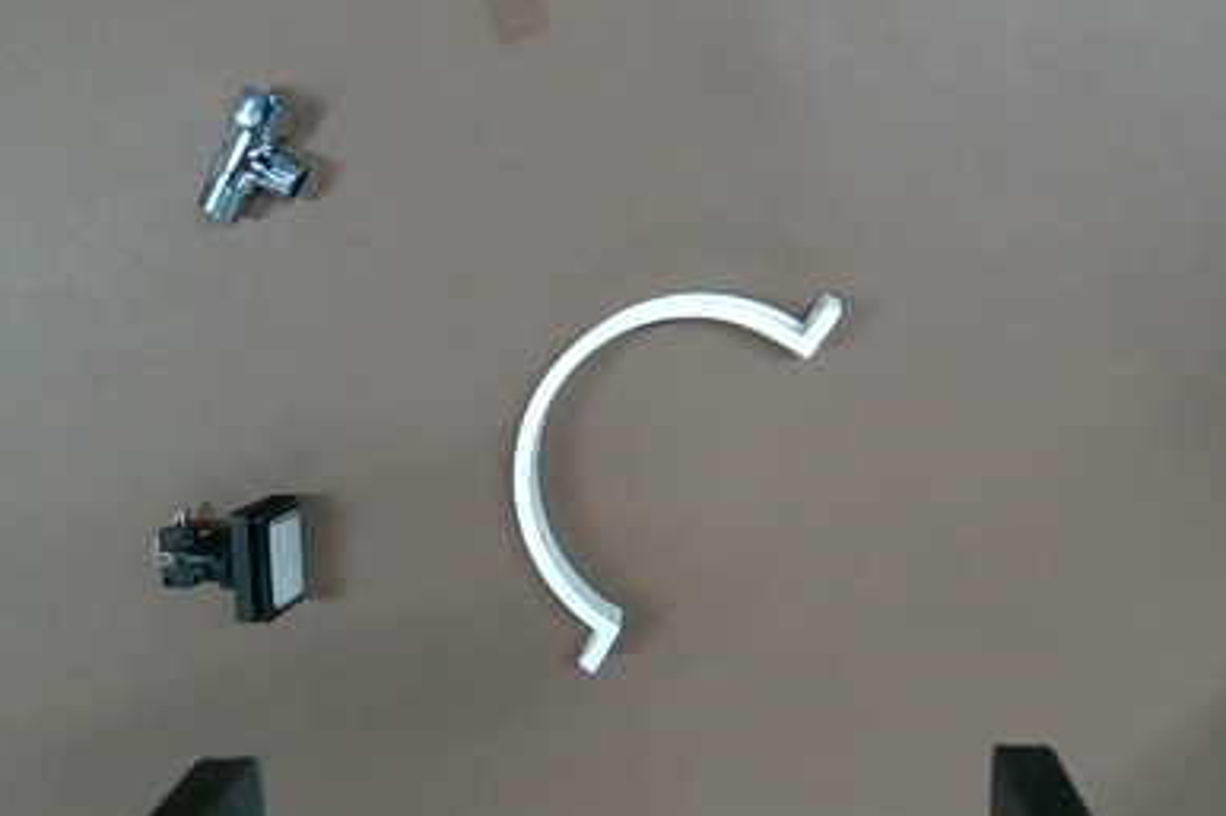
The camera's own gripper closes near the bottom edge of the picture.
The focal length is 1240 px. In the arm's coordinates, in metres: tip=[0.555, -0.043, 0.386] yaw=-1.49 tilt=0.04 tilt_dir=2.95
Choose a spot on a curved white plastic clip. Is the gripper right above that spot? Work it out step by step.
Curved white plastic clip: pixel (754, 315)
Where the gripper would land: (698, 344)
Error right in the picture ~ 0.024 m
Error up in the picture ~ 0.015 m
Picture right, in the arm's axes = (cos(yaw), sin(yaw)) = (cos(-1.49), sin(-1.49)) = (0.081, -0.997)
Picture up, in the arm's axes = (-sin(yaw), cos(yaw)) = (0.997, 0.081)
Move = error right * picture right + error up * picture up = 0.024 * (0.081, -0.997) + 0.015 * (0.997, 0.081) = (0.017, -0.023) m
Target = tip + move = (0.555, -0.043) + (0.017, -0.023) = (0.572, -0.066) m
Distance to move = sqrt(0.017**2 + (-0.023)**2) = 0.029 m
Lined up (within 0.02 m)? 0.029 >= 0.02, so no
